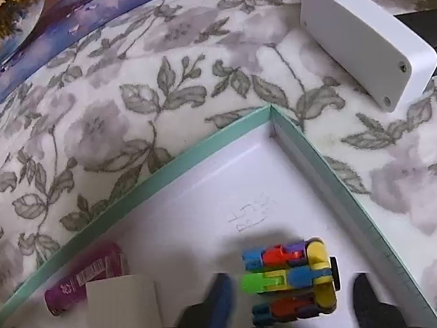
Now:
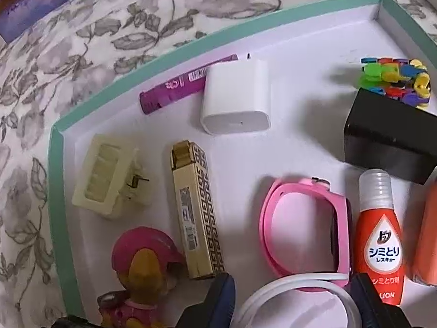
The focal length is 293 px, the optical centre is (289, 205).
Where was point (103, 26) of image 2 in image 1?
[2, 180]
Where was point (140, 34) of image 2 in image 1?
[33, 197]
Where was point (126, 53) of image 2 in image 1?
[25, 225]
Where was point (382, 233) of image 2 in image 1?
out of view
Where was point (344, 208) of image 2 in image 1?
out of view
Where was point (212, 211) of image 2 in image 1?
out of view
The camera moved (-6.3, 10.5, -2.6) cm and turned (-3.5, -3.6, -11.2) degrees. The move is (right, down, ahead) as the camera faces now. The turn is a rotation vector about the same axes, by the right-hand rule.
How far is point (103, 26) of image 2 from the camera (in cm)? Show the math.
In image 1: (2, 180)
Lens distortion: too large to triangulate
Depth by eye ≈ 23.2 cm
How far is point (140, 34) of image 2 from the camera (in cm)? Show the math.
In image 1: (33, 197)
Lens distortion: too large to triangulate
Depth by eye ≈ 22.2 cm
